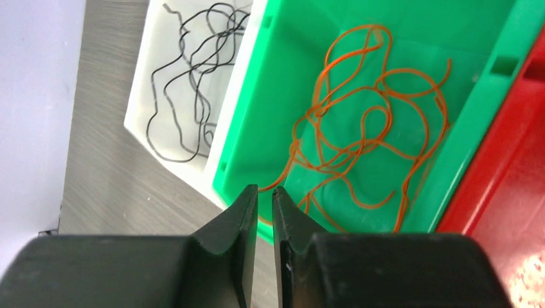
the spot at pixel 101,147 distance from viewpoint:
0.436 m.
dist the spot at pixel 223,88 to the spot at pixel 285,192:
0.178 m.
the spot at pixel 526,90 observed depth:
0.095 m.
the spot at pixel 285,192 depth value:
0.130 m.
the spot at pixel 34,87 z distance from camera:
0.519 m.
